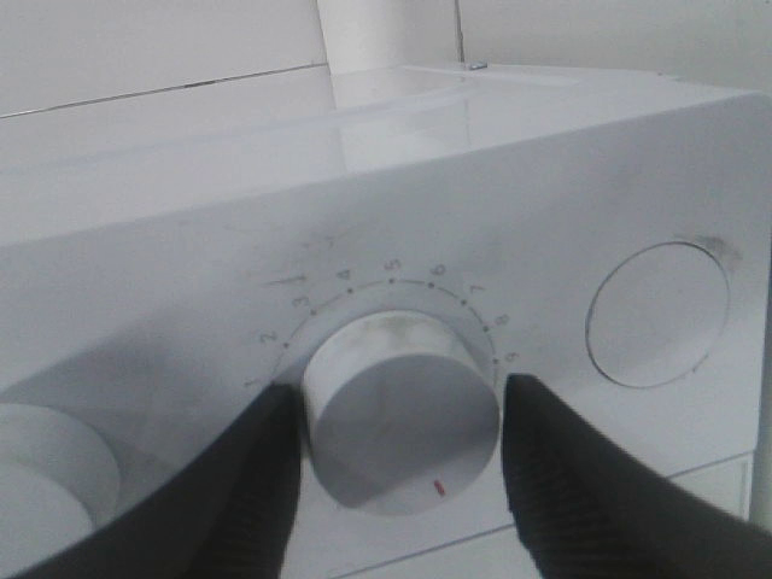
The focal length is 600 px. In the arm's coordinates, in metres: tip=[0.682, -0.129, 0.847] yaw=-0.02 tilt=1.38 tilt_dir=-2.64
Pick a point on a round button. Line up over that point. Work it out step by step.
Round button: pixel (658, 314)
Spot straight below the gripper: (387, 424)
Offset right in the picture ≈ -0.011 m, ignoring height (the point only appears right of the landing spot because of the viewpoint)
Offset up in the picture ≈ 0.005 m
Picture right, in the arm's axes = (cos(yaw), sin(yaw)) = (cos(-0.02), sin(-0.02)) = (1.000, -0.020)
Picture up, in the arm's axes = (-sin(yaw), cos(yaw)) = (0.020, 1.000)
Move = offset right * picture right + offset up * picture up = -0.011 * (1.000, -0.020) + 0.005 * (0.020, 1.000) = (-0.011, 0.005) m
Target = tip + move = (0.682, -0.129) + (-0.011, 0.005) = (0.671, -0.124) m
Distance to move = sqrt((-0.011)^2 + 0.005^2) = 0.012 m
Lined up to begin with (within 0.02 m)? 0.012 < 0.02, so yes
